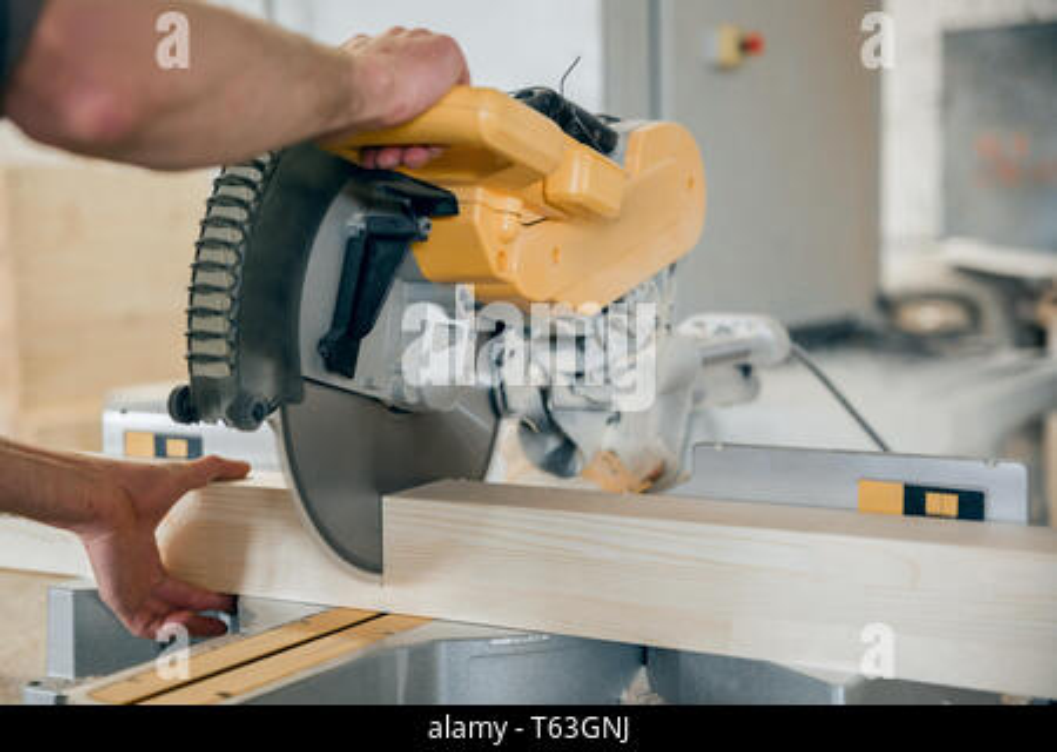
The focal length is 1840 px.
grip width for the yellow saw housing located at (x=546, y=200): 0.11 m.
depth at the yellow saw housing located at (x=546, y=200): 1.17 m.
